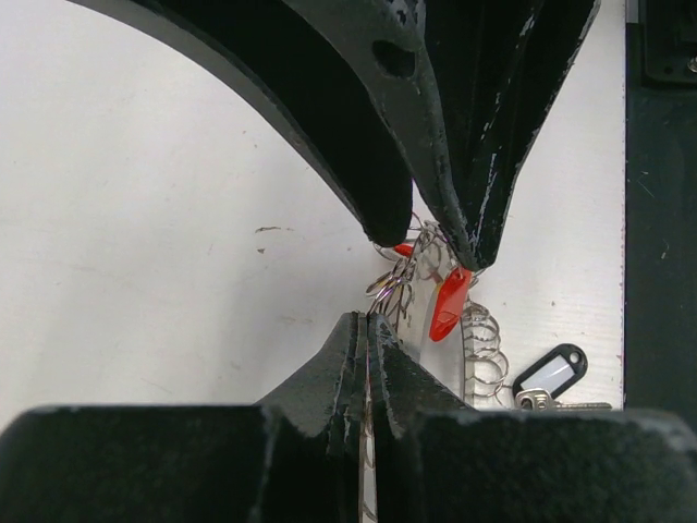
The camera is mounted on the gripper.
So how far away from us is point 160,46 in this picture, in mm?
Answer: 408 millimeters.
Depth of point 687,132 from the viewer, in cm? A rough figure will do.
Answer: 31 centimeters.
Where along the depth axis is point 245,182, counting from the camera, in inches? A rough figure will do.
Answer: 14 inches.
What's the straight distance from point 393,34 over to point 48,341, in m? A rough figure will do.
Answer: 0.33 meters.
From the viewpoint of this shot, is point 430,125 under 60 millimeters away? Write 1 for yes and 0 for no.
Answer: 0
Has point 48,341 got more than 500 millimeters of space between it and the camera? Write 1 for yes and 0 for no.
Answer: 0
